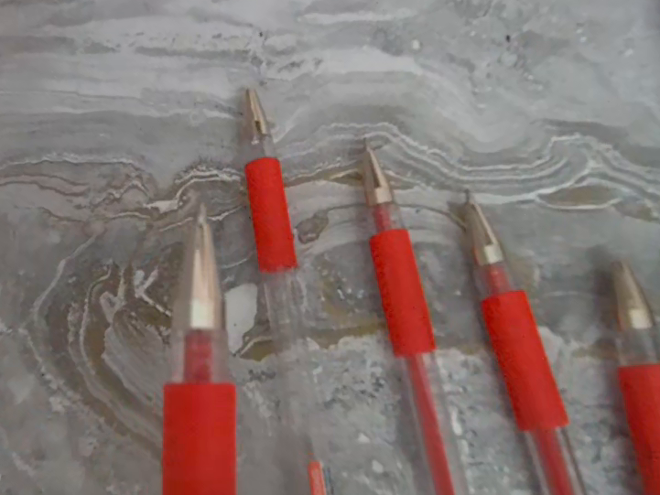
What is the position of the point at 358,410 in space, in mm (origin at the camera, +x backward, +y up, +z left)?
(-165, -39, -5)

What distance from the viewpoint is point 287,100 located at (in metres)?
0.185

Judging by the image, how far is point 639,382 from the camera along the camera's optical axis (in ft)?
0.507

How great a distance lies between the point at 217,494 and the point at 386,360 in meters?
0.086

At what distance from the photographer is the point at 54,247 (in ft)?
0.603

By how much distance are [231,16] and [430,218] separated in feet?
0.282

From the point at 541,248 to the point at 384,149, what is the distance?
0.150 ft

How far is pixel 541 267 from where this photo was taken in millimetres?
168

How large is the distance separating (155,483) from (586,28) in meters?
0.162

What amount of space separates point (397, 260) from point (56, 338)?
0.104 meters

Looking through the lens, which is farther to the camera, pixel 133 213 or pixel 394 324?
pixel 133 213

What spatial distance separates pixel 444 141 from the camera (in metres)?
0.177

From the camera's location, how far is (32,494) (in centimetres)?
16.9

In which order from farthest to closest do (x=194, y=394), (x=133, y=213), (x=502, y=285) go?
(x=133, y=213)
(x=502, y=285)
(x=194, y=394)

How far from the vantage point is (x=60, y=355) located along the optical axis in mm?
177

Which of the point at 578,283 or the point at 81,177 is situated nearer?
the point at 578,283

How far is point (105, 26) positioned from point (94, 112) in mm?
30

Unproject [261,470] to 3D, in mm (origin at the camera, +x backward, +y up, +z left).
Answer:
(-164, -55, 20)

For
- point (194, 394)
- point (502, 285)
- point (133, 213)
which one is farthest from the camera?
point (133, 213)

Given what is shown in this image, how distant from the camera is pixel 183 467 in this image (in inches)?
3.42

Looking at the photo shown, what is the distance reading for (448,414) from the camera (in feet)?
0.525

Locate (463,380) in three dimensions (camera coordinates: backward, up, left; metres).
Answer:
(-0.164, -0.031, -0.031)
